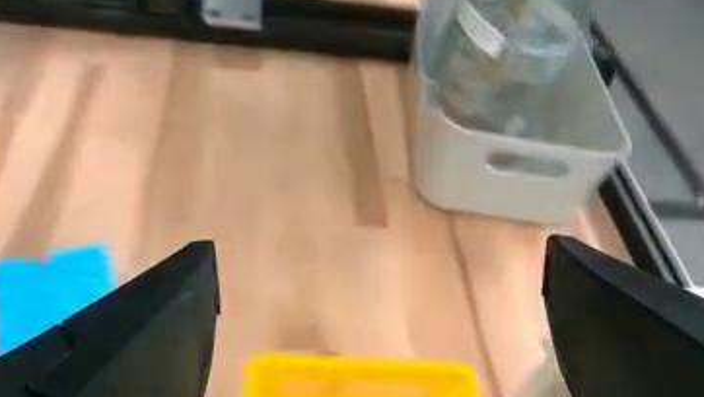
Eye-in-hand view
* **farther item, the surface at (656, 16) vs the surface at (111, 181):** surface at (656, 16)
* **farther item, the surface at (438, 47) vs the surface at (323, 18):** surface at (323, 18)
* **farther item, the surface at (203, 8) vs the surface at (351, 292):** surface at (203, 8)
